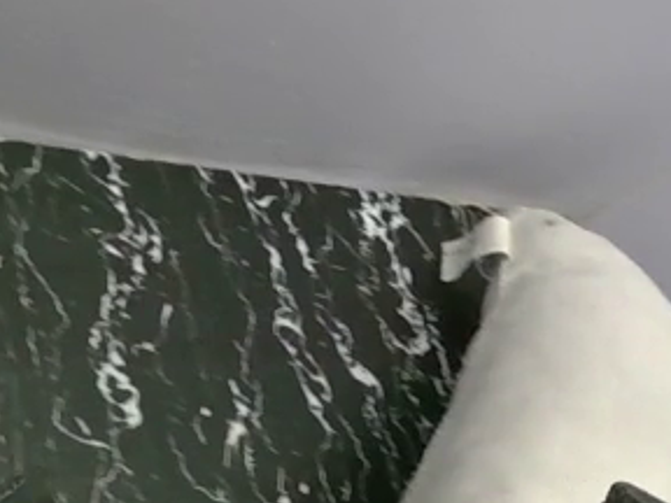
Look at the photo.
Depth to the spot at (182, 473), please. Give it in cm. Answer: About 57.2 cm
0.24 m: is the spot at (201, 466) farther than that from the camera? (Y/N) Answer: Y
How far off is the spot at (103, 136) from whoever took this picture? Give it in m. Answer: About 0.653 m
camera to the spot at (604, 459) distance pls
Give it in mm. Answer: About 578 mm
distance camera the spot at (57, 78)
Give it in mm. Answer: About 597 mm
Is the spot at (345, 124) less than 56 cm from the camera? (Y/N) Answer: N
